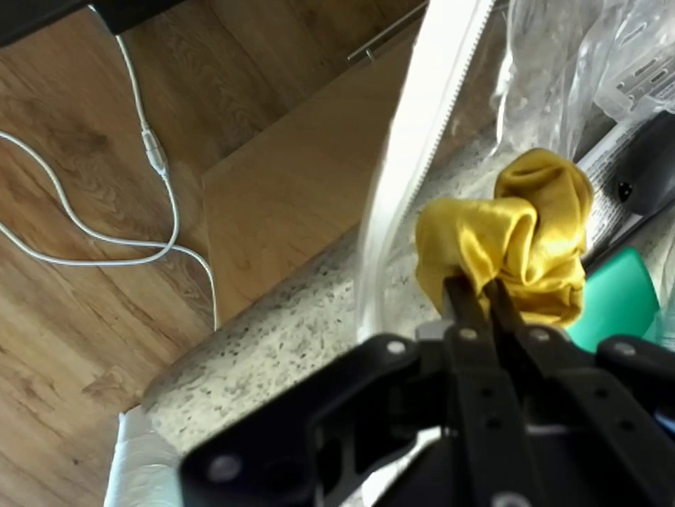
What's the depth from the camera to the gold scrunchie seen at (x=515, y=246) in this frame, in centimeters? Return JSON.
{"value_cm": 14.6}
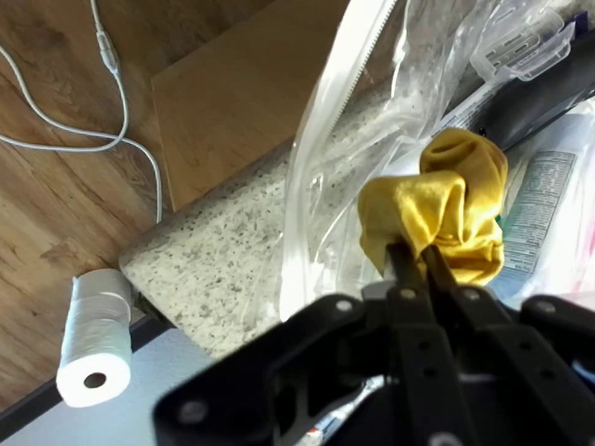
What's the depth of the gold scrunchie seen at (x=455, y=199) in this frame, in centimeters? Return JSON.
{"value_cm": 15.1}
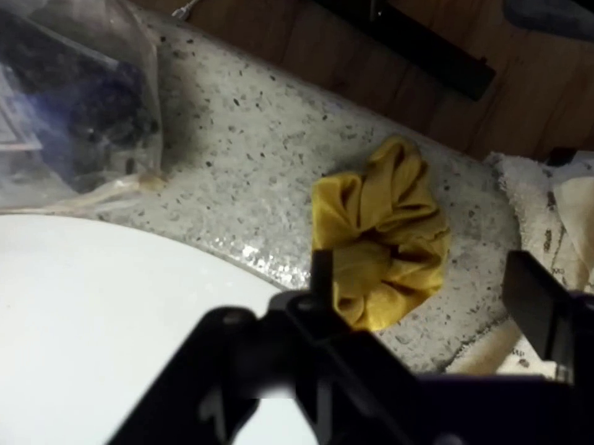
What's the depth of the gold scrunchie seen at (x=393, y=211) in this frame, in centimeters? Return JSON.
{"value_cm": 18.8}
